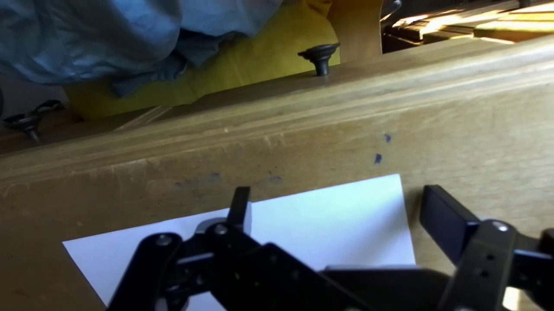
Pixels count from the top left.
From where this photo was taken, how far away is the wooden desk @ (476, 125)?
Roughly 14.6 centimeters from the viewpoint.

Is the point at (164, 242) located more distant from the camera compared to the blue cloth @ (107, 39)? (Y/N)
N

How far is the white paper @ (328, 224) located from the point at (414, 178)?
Looks like 5.2 centimeters.

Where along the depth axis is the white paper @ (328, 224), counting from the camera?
18.0 centimeters.

